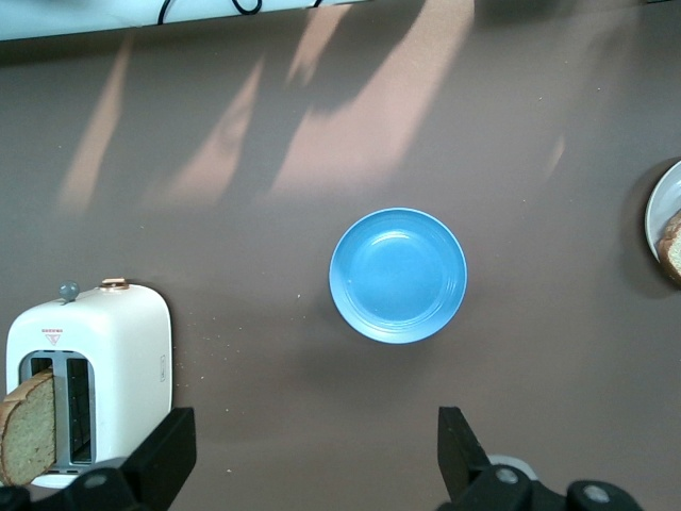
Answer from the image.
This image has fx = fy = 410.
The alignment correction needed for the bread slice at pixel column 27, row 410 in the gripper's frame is 0.333 metres left and 0.124 metres down.
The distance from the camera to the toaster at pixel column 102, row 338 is 0.473 metres.
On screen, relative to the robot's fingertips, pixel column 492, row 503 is lower.
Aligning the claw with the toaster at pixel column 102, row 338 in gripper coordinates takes 0.270 metres left and 0.055 metres down.
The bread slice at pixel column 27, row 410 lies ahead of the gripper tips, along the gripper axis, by 0.267 metres.
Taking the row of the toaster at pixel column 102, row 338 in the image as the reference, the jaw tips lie below it.
